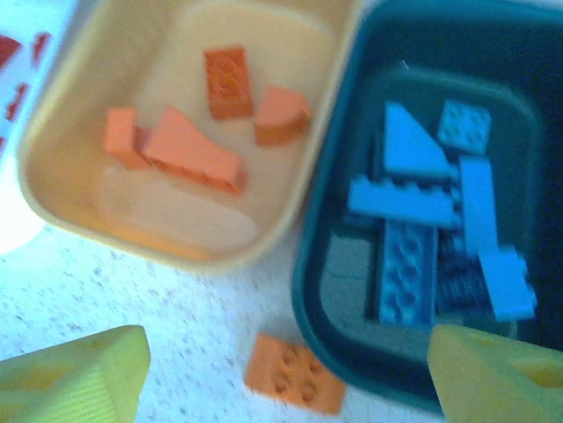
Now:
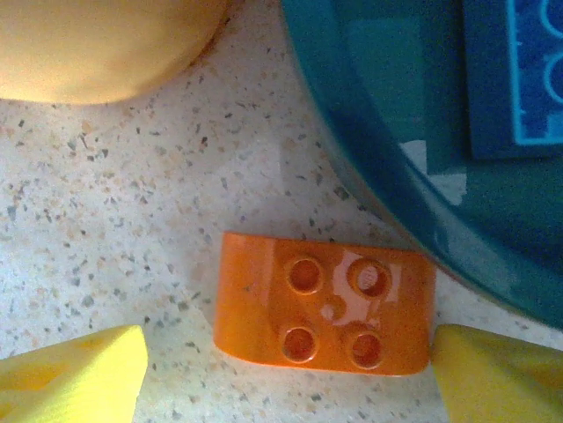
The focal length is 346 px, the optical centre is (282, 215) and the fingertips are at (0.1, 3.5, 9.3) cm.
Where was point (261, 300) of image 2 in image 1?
[268, 364]
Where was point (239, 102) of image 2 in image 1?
[276, 274]
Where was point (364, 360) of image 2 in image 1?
[306, 399]
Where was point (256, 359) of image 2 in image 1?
[260, 389]
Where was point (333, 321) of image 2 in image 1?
[297, 379]
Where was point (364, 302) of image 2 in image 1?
[311, 374]
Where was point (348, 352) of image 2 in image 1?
[300, 394]
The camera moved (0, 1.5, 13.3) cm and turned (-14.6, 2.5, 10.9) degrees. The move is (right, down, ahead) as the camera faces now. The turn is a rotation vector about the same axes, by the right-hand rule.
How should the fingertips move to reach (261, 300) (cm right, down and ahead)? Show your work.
Same point in image 1: (268, 364)
Lens distortion: small, but the shift is too small to rely on once the turn is undone
Estimated depth: about 8.6 cm
Right of the camera = (x - centre x) * depth / focal length = (261 - 282) * 8.6 / 346 = -0.5 cm
Down from the camera = (y - centre y) * depth / focal length = (300 - 215) * 8.6 / 346 = 2.1 cm
From the fingertips = (right, down, depth) - fingertips = (-0.5, 2.1, 8.6) - (0.1, 3.5, 9.3) = (-0.6, -1.4, -0.7) cm
Between the fingers? maybe
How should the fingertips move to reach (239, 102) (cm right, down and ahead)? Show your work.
Same point in image 1: (276, 274)
Lens distortion: small
Corrected for the turn = (276, 274) rotated by (14.6, -2.5, -10.9) degrees = (264, 187)
Shift in y = 187 - 102 = 85 px
Pixels from centre = 187 - 215 = -28 px
Depth = (focal length * move down - pixels from centre * move ahead) / shift = (346 * 1.5 - (-28) * 13.3) / 85 = (519 - (-372.4)) / 85 = 891.4 / 85 = 10.5 cm
Right of the camera = (x - centre x) * depth / focal length = (239 - 282) * 10.5 / 346 = -1.3 cm
Down from the camera = (y - centre y) * depth / focal length = (102 - 215) * 10.5 / 346 = -3.4 cm
From the fingertips = (right, down, depth) - fingertips = (-1.3, -3.4, 10.5) - (0.1, 3.5, 9.3) = (-1.4, -6.9, 1.2) cm
Between the fingers? no
